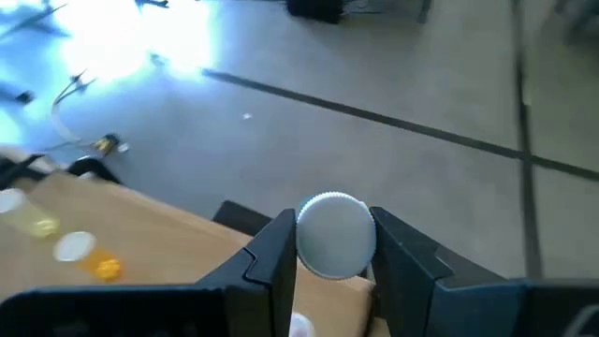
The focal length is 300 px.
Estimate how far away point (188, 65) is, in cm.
210.6
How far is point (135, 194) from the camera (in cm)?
35.3
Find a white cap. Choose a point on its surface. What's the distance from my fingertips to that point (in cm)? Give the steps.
Where the fingertips would meet: pixel (334, 220), depth ≈ 10.9 cm
White cap: pixel (335, 239), depth ≈ 9.5 cm
Ahead = object depth - fingertip depth = 9.5 - 10.9 = -1.4 cm
Right of the fingertips ≈ -0.1 cm
Down from the fingertips ≈ 0.4 cm
Total distance = √(ahead² + right² + down²) = √((-1.4)² + (-0.1)² + 0.4²) = 1.5 cm
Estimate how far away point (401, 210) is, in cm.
147.5
